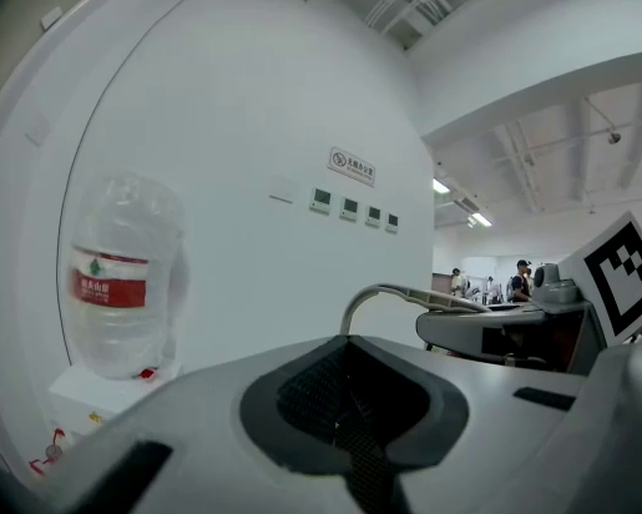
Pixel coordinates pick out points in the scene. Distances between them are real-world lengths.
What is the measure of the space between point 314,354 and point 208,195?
0.626 metres

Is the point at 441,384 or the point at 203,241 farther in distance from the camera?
the point at 203,241

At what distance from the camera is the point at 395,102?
96.2cm

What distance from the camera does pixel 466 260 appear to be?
456.3 centimetres

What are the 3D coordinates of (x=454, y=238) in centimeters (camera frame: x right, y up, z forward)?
(381.7, 48.7, 459.7)

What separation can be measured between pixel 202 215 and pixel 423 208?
1.114m

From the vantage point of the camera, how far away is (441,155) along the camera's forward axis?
2.971 m

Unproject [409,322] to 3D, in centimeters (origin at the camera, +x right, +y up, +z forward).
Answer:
(47.1, -36.3, 92.8)

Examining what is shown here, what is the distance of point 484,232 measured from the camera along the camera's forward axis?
4.428 metres

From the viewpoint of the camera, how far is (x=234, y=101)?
558 millimetres

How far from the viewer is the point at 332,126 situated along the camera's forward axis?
29.34 inches

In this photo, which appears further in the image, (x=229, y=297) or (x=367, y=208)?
(x=367, y=208)

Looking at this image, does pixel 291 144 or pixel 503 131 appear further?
pixel 503 131

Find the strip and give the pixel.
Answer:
(384, 291)

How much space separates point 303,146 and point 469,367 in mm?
806

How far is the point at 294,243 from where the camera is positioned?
0.674 m

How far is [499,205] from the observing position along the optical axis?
3.855 m

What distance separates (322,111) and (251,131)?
35.4 cm
